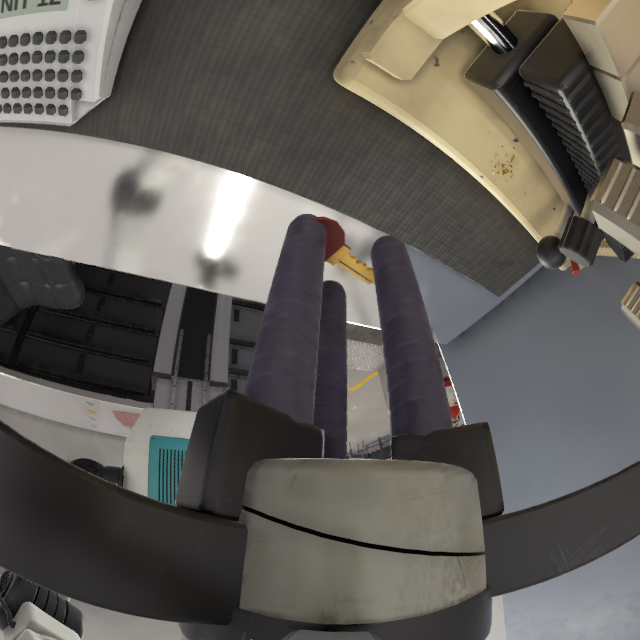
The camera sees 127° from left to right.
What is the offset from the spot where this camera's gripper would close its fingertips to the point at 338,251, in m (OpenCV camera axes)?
(-0.002, 0.001, -0.007)

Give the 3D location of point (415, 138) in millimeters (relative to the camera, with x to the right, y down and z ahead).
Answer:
(70, -134, 175)

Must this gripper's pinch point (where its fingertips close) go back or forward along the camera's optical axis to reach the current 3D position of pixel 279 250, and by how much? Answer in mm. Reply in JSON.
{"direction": "forward", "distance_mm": 118}

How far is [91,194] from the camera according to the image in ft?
0.549

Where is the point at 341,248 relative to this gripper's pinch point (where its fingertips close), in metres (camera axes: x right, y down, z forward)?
(-0.001, 0.000, -0.009)

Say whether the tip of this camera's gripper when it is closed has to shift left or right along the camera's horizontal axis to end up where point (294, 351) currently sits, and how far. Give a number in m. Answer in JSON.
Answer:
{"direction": "left", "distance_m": 0.017}

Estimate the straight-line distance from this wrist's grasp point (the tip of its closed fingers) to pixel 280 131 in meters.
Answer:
0.105

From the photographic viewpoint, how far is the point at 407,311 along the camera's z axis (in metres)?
0.089

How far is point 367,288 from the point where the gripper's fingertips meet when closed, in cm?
18.1

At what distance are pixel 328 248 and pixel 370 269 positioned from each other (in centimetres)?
2.8

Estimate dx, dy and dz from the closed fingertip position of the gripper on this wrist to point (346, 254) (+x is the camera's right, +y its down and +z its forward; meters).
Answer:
(0.002, 0.002, -0.005)

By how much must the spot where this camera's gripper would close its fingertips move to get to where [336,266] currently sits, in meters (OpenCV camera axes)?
(0.006, -0.020, 0.144)

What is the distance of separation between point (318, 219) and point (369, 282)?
5.0 centimetres

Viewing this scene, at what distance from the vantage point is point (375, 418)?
4675 millimetres

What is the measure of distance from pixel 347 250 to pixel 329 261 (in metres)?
0.010

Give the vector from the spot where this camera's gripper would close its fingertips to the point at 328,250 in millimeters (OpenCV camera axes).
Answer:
(-7, 1, -9)

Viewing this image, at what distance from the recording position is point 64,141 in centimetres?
12.4

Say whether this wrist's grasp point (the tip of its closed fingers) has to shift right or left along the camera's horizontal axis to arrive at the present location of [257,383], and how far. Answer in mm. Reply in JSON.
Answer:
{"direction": "left", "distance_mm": 24}

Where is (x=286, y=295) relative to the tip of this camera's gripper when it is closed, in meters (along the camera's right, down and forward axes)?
(-0.020, 0.026, -0.057)

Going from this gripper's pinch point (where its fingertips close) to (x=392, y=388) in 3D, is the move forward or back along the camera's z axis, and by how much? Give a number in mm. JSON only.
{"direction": "back", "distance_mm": 60}
